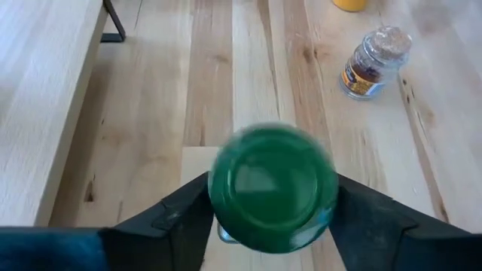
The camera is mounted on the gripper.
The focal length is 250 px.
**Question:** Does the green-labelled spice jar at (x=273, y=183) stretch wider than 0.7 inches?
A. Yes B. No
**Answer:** A.

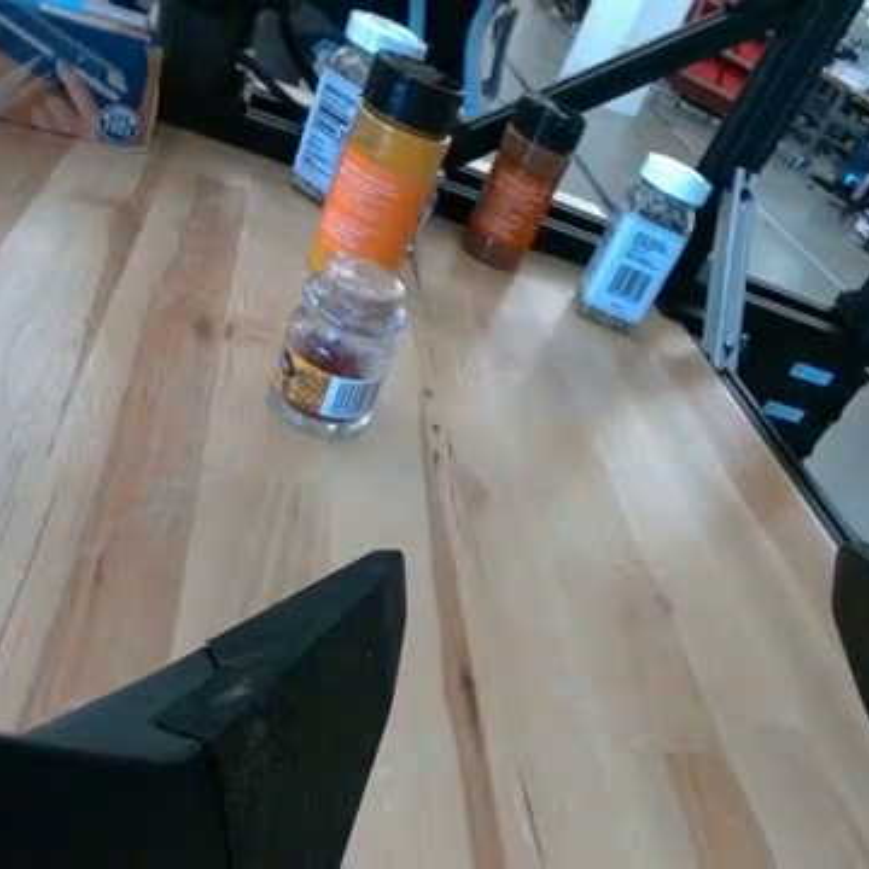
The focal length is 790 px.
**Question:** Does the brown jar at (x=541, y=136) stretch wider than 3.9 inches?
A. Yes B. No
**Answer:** B.

